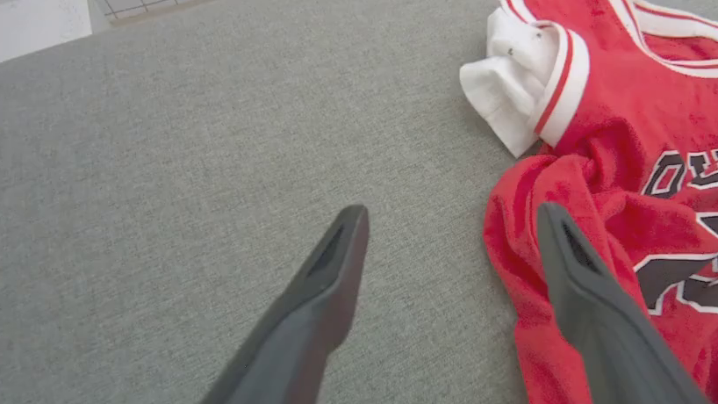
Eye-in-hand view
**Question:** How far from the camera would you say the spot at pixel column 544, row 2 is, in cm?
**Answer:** 24.8 cm

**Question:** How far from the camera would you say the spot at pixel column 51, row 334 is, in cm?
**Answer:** 19.4 cm

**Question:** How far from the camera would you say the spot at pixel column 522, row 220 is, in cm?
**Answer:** 18.3 cm

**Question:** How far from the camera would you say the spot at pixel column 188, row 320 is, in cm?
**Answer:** 19.2 cm

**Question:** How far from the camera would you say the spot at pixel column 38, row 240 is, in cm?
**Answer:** 21.7 cm

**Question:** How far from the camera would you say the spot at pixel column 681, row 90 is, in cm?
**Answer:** 22.8 cm

